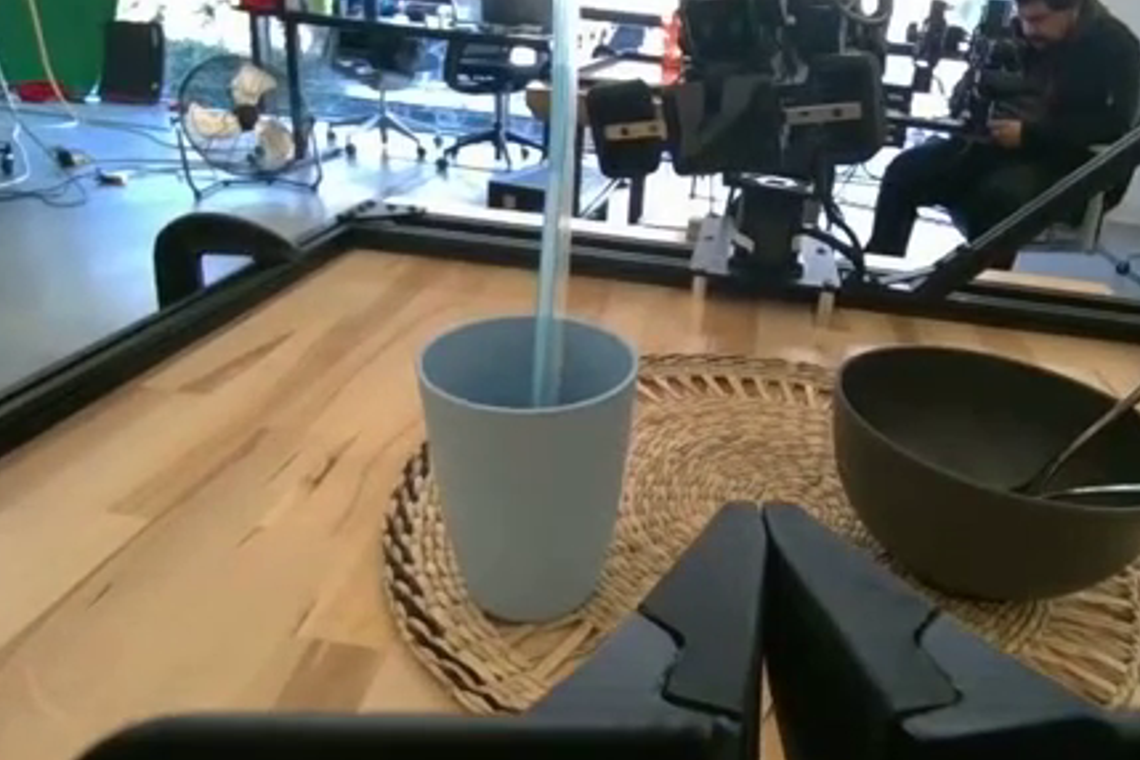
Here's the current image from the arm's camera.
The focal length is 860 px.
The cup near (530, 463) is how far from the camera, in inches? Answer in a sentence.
The z-distance from the camera to the cup near (530, 463) is 11.4 in.

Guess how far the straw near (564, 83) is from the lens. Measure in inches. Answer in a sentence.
Looking through the camera, the straw near (564, 83) is about 13.2 in away.

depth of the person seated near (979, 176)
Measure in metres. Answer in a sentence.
The person seated near (979, 176) has a depth from the camera of 2.468 m.

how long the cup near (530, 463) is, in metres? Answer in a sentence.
The object referred to as the cup near (530, 463) is roughly 0.119 m long.

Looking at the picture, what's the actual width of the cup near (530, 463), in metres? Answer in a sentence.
The cup near (530, 463) has a width of 0.067 m.

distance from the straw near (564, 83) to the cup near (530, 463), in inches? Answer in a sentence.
The Euclidean distance from the straw near (564, 83) to the cup near (530, 463) measures 6.0 in.

